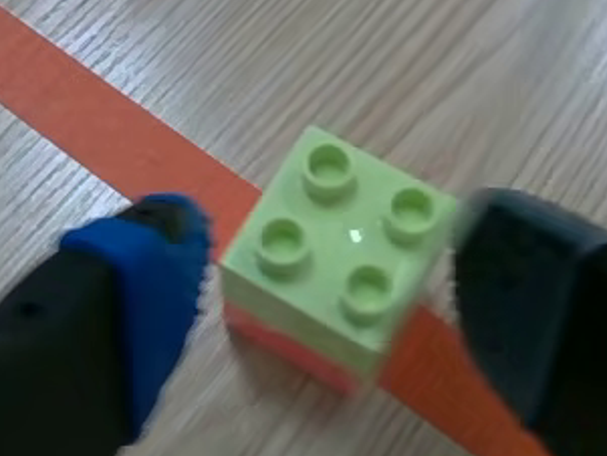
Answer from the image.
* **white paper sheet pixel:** not in the image
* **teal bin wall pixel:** can't see any teal bin wall
